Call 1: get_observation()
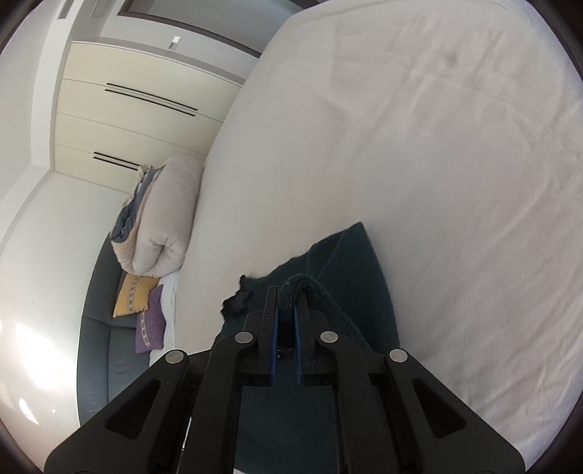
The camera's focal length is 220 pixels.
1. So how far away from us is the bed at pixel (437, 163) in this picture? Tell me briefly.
About 182mm.
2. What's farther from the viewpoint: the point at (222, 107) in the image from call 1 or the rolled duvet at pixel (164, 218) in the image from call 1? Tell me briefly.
The farther one is the point at (222, 107) in the image from call 1.
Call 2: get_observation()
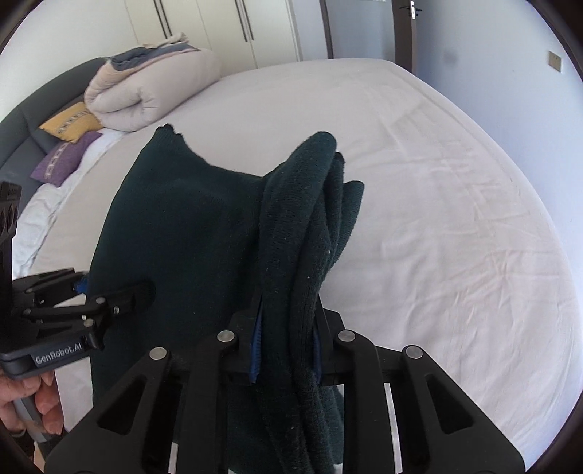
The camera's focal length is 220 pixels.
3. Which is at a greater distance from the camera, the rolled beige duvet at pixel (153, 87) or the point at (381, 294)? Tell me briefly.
Probably the rolled beige duvet at pixel (153, 87).
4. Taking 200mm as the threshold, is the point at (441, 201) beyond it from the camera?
Yes.
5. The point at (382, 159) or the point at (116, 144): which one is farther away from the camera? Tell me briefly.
The point at (116, 144) is more distant.
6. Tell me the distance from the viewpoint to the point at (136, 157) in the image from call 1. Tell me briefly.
The point at (136, 157) in the image from call 1 sits about 2135mm away.
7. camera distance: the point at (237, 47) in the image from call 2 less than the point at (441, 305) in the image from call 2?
No.
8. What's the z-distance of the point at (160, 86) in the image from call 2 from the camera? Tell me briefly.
I'd say 866mm.
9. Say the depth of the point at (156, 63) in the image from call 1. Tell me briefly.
Roughly 1444mm.
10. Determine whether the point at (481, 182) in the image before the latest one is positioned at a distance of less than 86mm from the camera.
No.
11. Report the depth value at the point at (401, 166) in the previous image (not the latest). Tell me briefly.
Roughly 220mm from the viewpoint.
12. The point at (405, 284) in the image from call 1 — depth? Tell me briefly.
I'd say 190mm.
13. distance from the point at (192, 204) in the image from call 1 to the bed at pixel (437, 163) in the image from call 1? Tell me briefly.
approx 1400mm
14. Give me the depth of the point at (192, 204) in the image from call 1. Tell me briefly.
1350mm from the camera.
